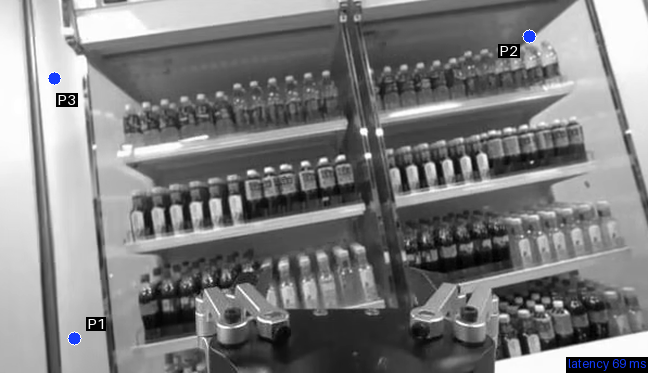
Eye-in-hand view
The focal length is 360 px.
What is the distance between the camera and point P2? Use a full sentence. The z-distance from the camera to point P2 is 1.63 m.
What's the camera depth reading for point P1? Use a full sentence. From the lens, point P1 is about 1.75 m away.
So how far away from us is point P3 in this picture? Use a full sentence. The depth at point P3 is 1.88 m.
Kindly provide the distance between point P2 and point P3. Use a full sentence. The Euclidean distance from point P2 to point P3 measures 2.39 m.
